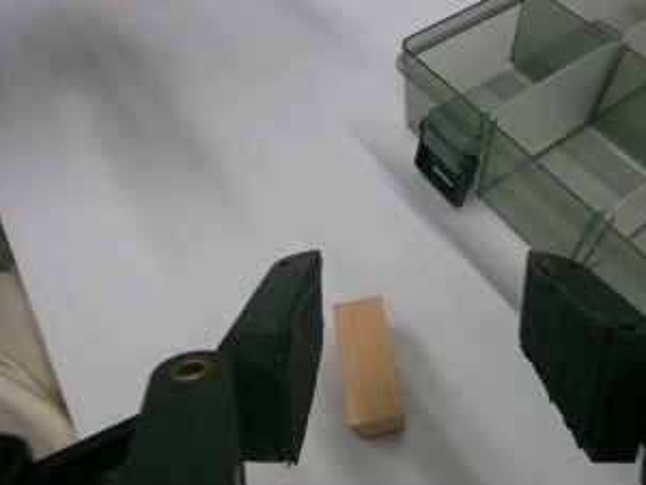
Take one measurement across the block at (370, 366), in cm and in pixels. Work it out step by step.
Physical span: about 1.4 cm
Edge pixels: (340, 371), (392, 364)
Apparent span = sqrt((392 - 340)^2 + (371 - 364)^2) = 52 px
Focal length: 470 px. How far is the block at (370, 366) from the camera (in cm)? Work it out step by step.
Distance from the camera = focal length * physical span / apparent span = 470 * 1.4 / 52 = 12.7 cm
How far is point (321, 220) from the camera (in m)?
0.18
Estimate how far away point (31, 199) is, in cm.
19.5
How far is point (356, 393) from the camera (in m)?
0.13
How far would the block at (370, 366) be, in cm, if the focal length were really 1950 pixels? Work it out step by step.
Distance from the camera = focal length * physical span / apparent span = 1950 * 1.4 / 52 = 52.5 cm
